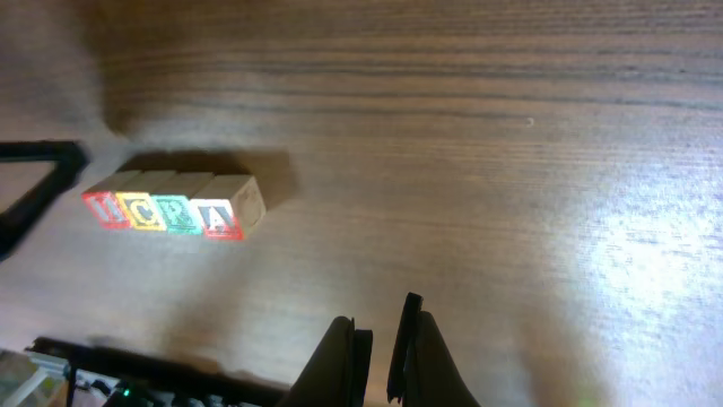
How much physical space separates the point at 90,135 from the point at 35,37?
6.4 centimetres

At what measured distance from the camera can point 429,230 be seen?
0.225 meters

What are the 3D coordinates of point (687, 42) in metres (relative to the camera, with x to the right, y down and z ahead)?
(0.129, -0.063, 0.143)

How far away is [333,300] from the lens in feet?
0.942

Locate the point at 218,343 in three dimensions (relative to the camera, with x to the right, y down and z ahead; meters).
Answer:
(-0.144, 0.145, 0.375)

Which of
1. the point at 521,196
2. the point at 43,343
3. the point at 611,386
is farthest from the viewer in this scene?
the point at 43,343

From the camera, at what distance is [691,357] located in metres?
0.225

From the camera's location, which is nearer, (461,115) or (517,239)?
(461,115)

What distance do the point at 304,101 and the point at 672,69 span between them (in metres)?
0.166

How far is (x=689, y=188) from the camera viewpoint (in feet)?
0.562

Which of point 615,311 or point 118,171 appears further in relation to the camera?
point 118,171

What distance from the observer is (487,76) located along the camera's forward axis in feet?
0.553

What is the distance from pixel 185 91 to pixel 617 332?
1.004ft

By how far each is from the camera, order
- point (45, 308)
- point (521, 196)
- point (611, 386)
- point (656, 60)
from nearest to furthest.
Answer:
point (656, 60)
point (521, 196)
point (611, 386)
point (45, 308)

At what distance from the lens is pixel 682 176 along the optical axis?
6.66 inches

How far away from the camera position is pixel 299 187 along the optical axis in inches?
9.20

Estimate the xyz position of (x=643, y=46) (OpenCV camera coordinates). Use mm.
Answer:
(115, -63, 147)

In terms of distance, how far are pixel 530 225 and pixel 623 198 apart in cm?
4.5

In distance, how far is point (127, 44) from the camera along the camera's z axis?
21.0 centimetres

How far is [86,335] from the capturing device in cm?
45.8

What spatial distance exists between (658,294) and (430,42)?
0.626 ft

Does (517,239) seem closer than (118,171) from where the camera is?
Yes

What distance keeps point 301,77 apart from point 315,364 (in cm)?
16.1
